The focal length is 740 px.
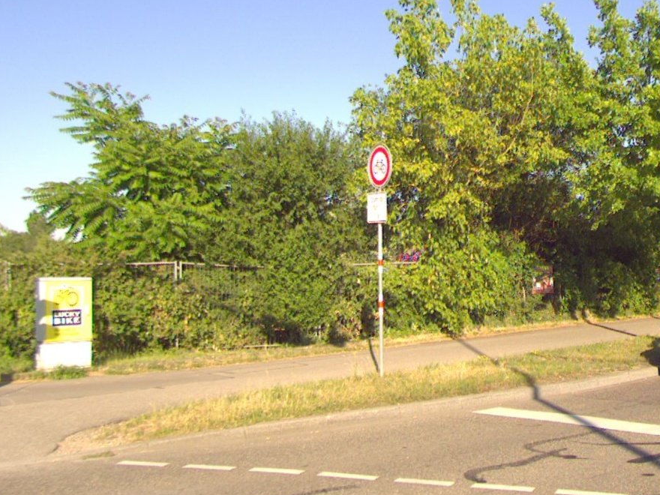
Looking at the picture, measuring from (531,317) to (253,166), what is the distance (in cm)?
952

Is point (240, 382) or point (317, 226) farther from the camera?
point (317, 226)

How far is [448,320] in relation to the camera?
17943 millimetres

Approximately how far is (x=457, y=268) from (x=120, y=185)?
8.27 metres

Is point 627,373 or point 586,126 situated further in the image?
point 586,126

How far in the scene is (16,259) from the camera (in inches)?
648

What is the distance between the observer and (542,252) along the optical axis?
23.4m

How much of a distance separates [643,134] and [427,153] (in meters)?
5.26

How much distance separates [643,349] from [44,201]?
13.1 m

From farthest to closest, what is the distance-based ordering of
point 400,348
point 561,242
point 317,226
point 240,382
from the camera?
point 561,242, point 317,226, point 400,348, point 240,382

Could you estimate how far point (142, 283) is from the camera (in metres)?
16.5

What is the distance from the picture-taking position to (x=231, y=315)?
1716 cm

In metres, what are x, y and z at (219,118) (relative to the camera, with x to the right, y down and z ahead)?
(-2.61, -3.02, 18.78)

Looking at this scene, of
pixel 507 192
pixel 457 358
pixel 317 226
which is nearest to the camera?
pixel 457 358

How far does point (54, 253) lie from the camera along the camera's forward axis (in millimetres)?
16235

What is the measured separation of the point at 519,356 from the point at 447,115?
5162mm

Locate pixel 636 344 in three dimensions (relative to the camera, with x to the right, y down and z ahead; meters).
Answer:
(6.50, 1.98, 15.06)

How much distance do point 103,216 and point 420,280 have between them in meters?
7.47

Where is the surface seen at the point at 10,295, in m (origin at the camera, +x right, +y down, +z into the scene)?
(-6.44, 0.95, 16.38)

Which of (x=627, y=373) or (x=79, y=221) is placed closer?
(x=627, y=373)

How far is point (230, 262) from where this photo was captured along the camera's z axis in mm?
17371

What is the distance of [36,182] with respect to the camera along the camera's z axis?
17947mm

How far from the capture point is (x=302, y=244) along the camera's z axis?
17.2 metres
